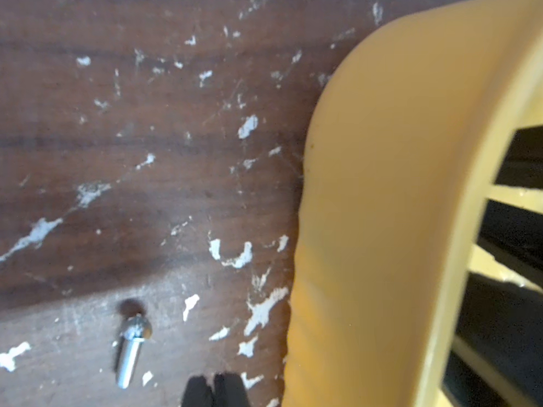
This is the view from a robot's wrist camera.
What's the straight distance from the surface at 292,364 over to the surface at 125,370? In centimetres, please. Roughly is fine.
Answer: 6 centimetres
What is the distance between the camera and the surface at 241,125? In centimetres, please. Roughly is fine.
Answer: 11 centimetres
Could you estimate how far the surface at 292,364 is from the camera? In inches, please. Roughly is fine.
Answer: 6 inches
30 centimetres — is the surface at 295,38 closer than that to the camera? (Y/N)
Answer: Y
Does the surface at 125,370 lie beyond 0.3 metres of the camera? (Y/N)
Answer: N
